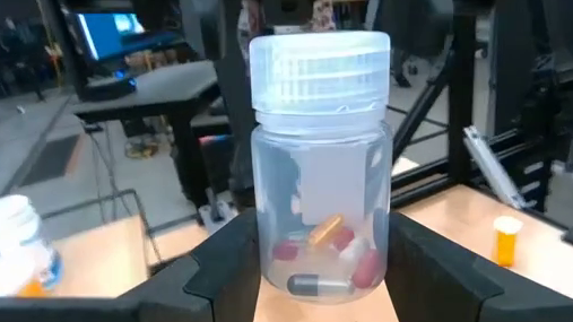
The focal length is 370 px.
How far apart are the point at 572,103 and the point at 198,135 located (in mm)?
908

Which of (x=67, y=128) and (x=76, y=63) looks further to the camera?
(x=67, y=128)

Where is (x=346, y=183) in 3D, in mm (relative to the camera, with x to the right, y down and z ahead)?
(14, 5, 83)

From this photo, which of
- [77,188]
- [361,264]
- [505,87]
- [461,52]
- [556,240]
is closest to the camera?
[361,264]

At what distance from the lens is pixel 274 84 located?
78mm

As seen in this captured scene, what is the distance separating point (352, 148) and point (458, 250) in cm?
3.1

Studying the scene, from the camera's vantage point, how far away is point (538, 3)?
69.7 centimetres

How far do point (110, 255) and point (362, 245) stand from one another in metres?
0.345

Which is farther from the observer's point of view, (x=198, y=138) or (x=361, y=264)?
(x=198, y=138)

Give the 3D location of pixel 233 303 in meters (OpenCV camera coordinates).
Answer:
(-0.011, 0.028, 0.072)

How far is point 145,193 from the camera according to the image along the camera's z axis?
268.5cm

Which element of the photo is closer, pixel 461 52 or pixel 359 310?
pixel 359 310

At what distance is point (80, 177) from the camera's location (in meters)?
3.155

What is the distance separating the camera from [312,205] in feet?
0.276

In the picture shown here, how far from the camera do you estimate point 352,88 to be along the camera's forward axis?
7.7 centimetres

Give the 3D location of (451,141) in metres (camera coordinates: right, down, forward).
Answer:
(0.281, -0.033, 0.623)

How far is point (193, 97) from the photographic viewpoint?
3.430 ft

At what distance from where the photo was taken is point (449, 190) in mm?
645

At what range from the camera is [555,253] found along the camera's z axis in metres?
0.468

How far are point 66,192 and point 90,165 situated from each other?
1.740 feet

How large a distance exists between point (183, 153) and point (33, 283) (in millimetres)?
896

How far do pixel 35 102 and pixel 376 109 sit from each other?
594.5cm

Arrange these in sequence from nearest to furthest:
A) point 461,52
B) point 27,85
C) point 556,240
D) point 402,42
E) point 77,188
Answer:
point 402,42 < point 556,240 < point 461,52 < point 77,188 < point 27,85
